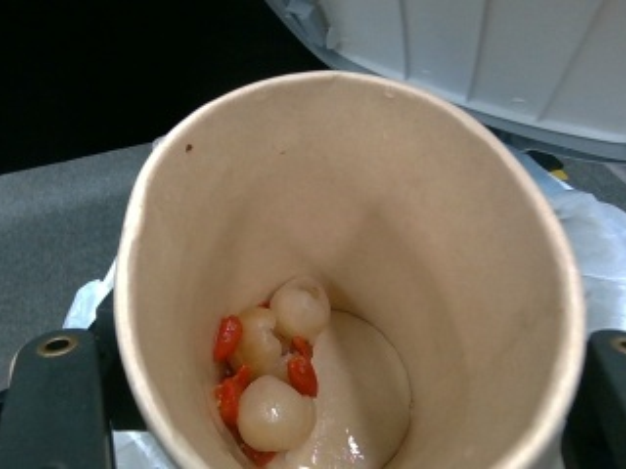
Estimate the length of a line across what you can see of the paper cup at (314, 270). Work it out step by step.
Actual size ≈ 7.4 cm
Edge pixels: (118, 270), (576, 270)
Size in pixels = 576 − 118 = 458 px
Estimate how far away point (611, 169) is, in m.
1.434
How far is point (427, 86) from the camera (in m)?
0.214
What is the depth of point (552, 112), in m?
0.181
